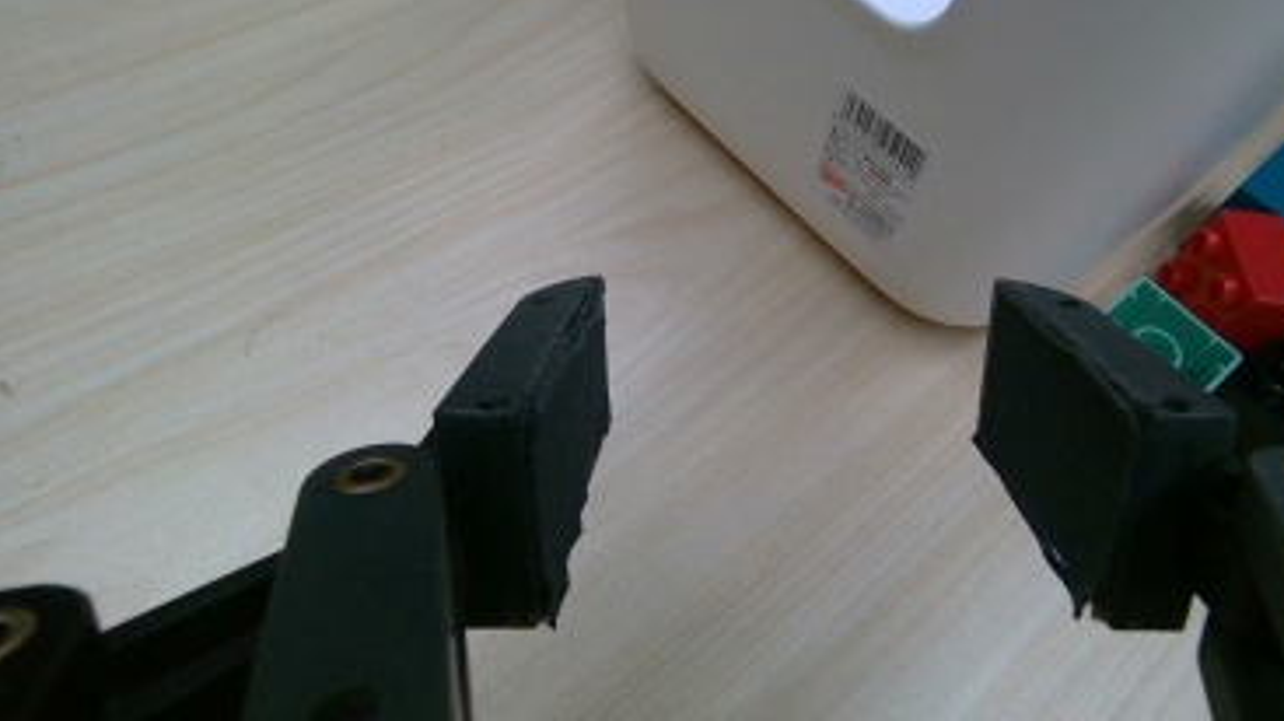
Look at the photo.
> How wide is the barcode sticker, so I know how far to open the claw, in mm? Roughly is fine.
26 millimeters
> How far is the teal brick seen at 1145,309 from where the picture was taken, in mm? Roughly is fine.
205 millimeters
